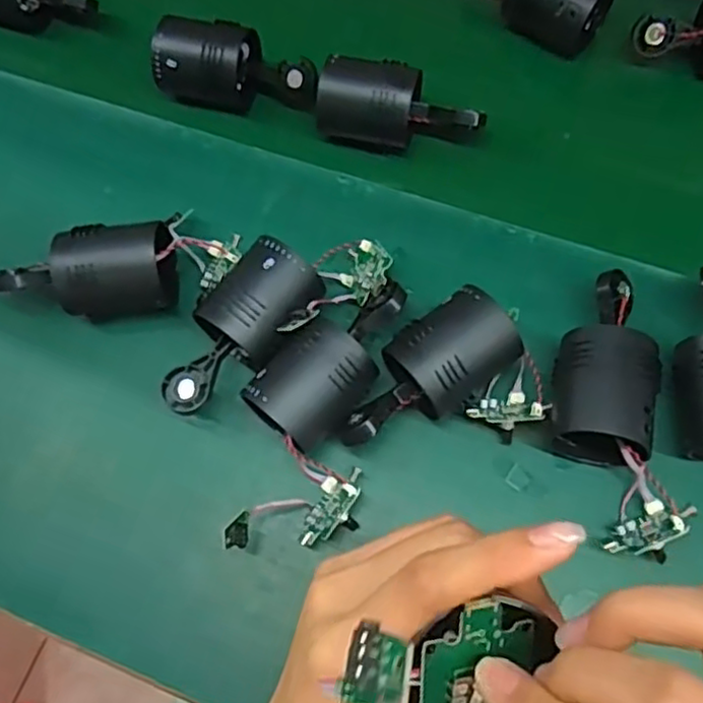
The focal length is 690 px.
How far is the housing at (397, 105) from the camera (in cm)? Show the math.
Edge pixels: (315, 100), (485, 117)
Physical span ≈ 12.2 cm
Apparent span = √((485 − 315)² + (117 − 100)²) = 171 px
Depth = focal length × physical span / apparent span = 690 × 12.2 / 171 = 49.2 cm
